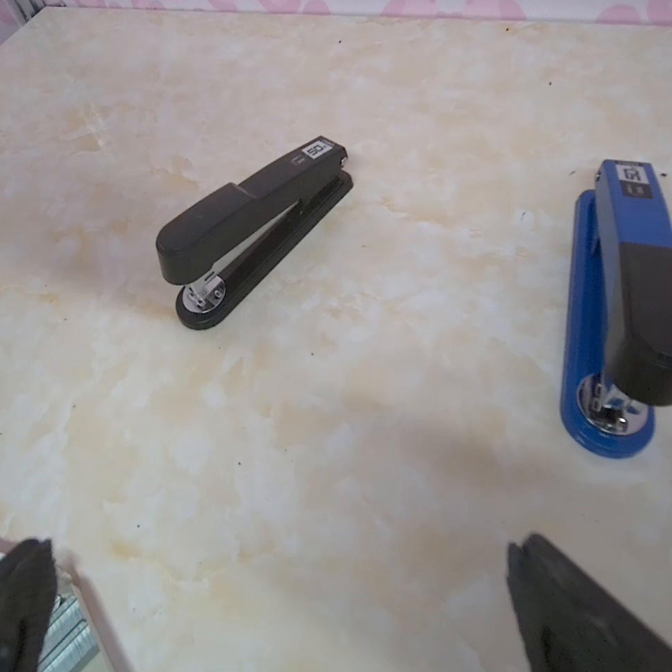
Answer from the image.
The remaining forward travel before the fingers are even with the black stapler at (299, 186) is 23.6 cm.
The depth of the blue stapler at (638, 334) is 17.6 cm.
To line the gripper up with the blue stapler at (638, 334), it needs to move 13.8 cm to the right.
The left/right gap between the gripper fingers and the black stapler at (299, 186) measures 1.7 cm to the right.
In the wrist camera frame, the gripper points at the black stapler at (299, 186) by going up.
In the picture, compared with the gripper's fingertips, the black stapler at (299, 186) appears higher.
